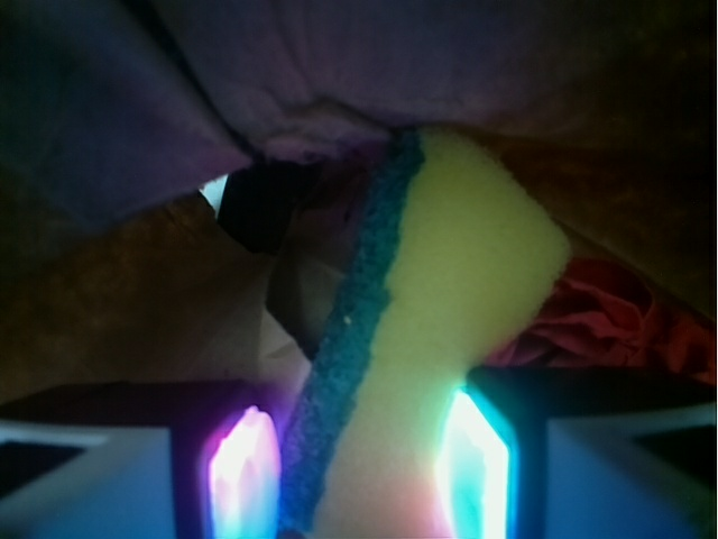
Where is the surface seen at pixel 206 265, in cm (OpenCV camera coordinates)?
(-3.2, -0.2, 8.8)

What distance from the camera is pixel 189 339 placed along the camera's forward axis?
85mm

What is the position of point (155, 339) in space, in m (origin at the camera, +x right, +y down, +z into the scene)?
(-0.043, 0.015, 0.084)

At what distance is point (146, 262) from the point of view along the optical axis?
0.084 metres

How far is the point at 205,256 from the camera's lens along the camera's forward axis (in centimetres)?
8.9

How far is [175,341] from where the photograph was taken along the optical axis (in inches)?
3.32

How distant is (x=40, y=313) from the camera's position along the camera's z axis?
7.4 centimetres

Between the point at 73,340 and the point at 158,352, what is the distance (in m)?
0.018

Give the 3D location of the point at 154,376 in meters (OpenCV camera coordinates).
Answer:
(-0.042, 0.023, 0.082)

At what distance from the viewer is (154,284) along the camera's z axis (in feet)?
0.278

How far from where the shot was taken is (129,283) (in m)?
0.083

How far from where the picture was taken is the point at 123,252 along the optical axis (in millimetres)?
81

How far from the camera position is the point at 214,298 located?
0.087m

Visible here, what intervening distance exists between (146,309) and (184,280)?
1.1 centimetres
